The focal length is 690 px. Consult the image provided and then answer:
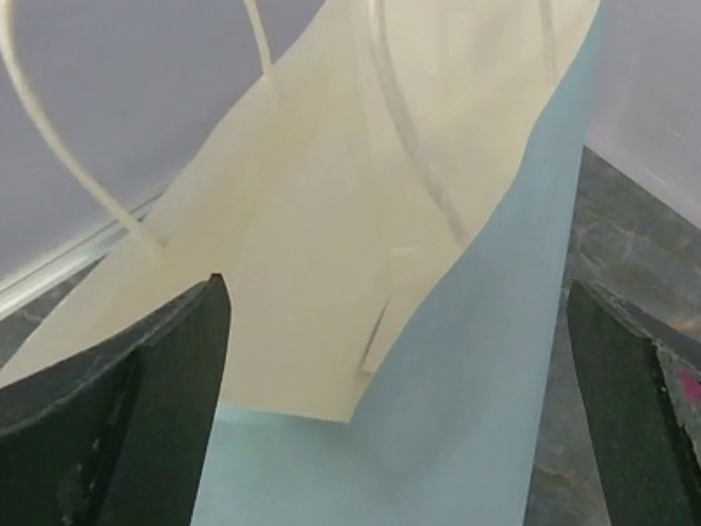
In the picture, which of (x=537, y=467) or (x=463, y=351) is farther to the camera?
(x=537, y=467)

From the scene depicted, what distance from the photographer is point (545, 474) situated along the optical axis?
42.6 centimetres

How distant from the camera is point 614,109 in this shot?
0.526 m

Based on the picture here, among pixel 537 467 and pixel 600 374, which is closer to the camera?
pixel 600 374

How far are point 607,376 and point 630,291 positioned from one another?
39.4 centimetres

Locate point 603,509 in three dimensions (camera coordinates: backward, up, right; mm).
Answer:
(-411, -147, 152)

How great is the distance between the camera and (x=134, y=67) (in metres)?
0.551

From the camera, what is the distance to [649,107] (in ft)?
1.619

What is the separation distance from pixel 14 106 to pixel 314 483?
0.423m

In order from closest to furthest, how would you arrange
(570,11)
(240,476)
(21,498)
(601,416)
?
1. (21,498)
2. (601,416)
3. (240,476)
4. (570,11)

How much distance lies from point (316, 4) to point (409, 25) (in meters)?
0.354

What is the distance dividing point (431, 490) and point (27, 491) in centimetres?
19.4

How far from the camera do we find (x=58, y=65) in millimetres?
512

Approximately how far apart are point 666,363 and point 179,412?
0.260 feet

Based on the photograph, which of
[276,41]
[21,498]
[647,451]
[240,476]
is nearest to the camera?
[21,498]

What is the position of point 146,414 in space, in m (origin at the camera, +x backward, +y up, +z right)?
(-0.107, -0.022, -0.030)

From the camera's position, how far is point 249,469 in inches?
8.03

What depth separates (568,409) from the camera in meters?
0.445

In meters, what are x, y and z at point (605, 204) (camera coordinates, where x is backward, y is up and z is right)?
(-0.525, 0.046, 0.201)

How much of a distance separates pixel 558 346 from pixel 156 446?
0.396 meters

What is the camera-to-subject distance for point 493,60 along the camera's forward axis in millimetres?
282

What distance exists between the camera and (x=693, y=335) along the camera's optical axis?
0.460 meters

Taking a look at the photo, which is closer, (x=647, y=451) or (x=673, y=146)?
(x=647, y=451)
